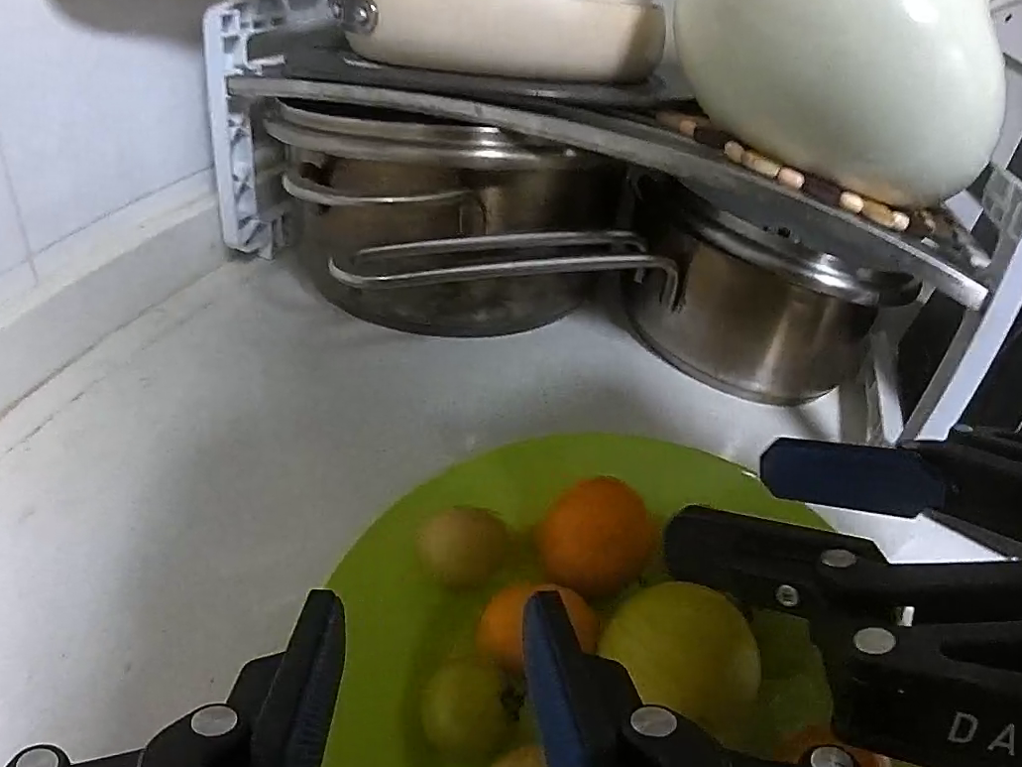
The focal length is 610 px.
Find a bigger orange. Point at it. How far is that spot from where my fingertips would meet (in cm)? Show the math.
Where the fingertips would meet: at (432, 610), depth ≈ 13.1 cm
Bigger orange: at (597, 533), depth ≈ 18.8 cm
Ahead = object depth − fingertip depth = 18.8 − 13.1 = 5.7 cm
Right of the fingertips ≈ 5.2 cm
Down from the fingertips ≈ -0.9 cm
Total distance = √(ahead² + right² + down²) = √(5.7² + 5.2² + (-0.9)²) = 7.8 cm
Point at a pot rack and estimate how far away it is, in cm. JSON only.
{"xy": [250, 36], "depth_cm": 26.6}
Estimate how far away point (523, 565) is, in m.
0.208
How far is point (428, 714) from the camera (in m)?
0.155
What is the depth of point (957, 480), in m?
0.119
